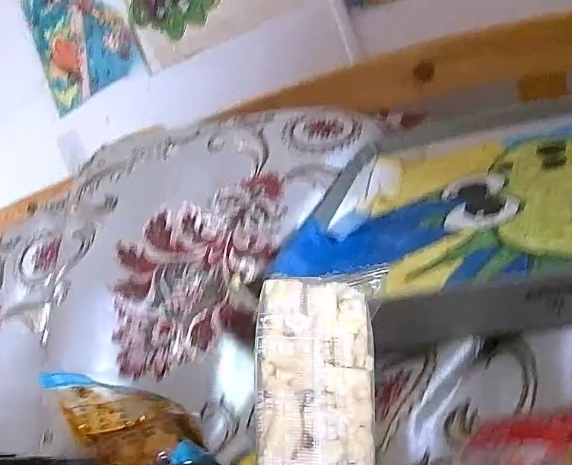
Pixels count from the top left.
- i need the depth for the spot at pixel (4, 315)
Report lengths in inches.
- Estimated at 17.5 inches.
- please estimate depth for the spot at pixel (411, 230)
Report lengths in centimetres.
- It's 40.1 centimetres away.
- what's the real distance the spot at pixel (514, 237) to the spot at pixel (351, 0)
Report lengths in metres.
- Roughly 0.384 metres.
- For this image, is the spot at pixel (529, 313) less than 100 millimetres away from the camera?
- no
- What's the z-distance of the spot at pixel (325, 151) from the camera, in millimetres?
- 483 millimetres or so.
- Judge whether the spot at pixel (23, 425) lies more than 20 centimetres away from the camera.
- yes
